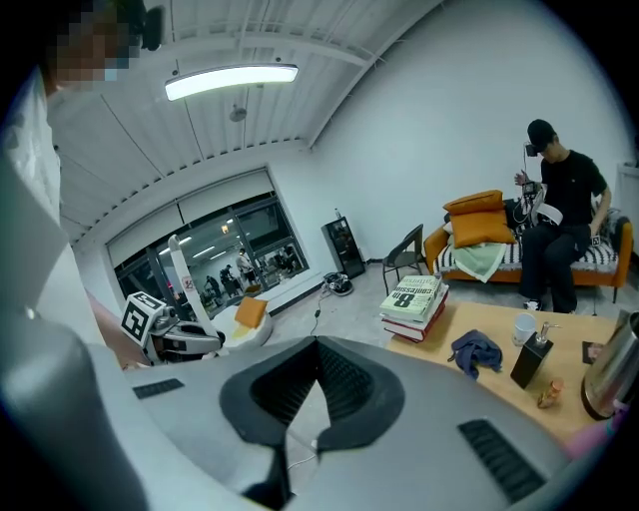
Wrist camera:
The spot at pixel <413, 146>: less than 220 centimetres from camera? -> Yes.
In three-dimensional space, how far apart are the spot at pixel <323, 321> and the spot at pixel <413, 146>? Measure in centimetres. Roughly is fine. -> 233 centimetres.
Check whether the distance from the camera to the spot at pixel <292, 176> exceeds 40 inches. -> Yes.
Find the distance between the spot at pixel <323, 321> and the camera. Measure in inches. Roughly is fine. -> 67 inches.
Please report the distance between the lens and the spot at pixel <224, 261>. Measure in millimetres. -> 2458 millimetres.
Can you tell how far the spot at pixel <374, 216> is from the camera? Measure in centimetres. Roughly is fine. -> 231 centimetres.
